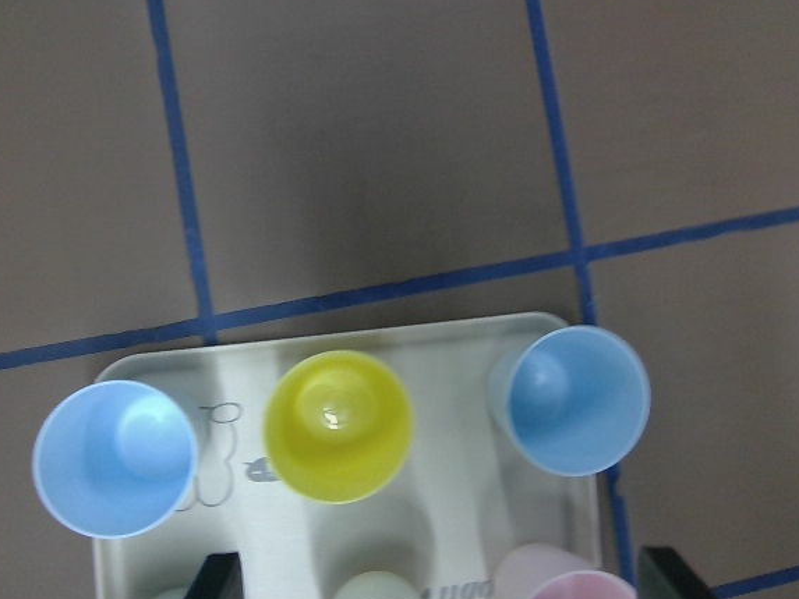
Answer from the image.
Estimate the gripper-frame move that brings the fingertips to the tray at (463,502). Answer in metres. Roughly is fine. 0.04 m right; 0.08 m down; 0.25 m forward
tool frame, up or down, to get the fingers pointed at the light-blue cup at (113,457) Down
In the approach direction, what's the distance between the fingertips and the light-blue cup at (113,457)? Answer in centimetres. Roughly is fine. Approx. 21 cm
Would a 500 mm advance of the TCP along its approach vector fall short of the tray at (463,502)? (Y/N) N
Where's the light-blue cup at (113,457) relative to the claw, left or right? Left
